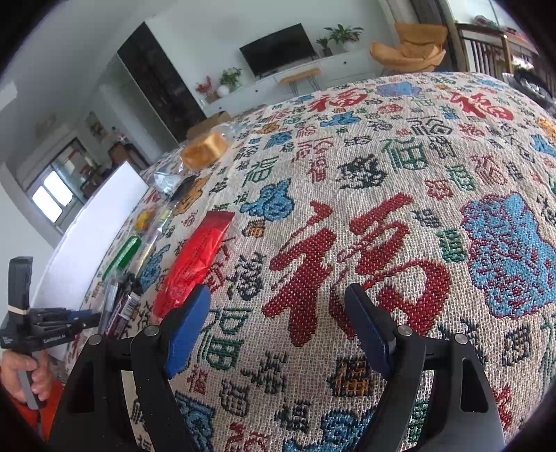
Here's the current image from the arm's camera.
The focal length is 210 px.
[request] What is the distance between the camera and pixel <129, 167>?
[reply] 16.9 in.
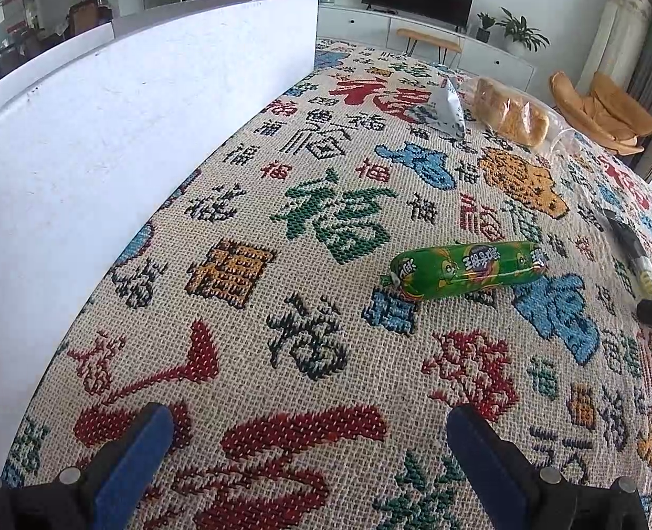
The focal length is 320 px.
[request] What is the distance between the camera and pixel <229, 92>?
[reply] 7.6 in.
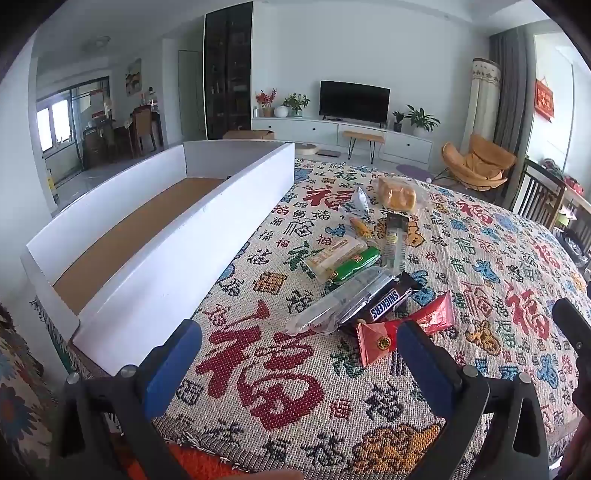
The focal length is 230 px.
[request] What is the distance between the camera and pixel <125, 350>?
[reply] 5.1 in.
